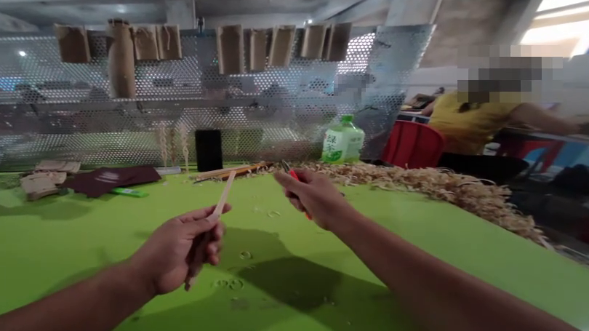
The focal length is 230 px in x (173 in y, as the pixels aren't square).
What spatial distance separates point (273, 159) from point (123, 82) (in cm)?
55.8

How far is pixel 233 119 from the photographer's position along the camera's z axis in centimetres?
150.0

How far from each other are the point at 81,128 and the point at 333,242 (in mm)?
2690

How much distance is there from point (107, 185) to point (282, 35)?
68.8 centimetres

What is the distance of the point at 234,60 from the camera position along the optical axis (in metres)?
0.586

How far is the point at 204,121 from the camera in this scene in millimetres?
1440

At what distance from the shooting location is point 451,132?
6.087ft

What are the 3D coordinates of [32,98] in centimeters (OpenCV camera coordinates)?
(-543.5, -194.4, 332.4)

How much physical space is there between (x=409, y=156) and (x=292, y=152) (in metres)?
1.281

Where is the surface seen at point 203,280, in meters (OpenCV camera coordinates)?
(-0.118, 0.210, 0.301)

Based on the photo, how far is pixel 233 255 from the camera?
14.23 inches

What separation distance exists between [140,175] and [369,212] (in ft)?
1.881

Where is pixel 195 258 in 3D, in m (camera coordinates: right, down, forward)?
(-0.112, 0.149, 0.258)

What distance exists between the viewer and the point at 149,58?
490 mm

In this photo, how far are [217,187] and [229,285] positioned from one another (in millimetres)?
333

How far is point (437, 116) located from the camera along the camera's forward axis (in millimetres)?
1895

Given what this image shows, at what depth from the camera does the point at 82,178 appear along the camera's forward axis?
0.497m

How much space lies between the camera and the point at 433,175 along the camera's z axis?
0.741 meters
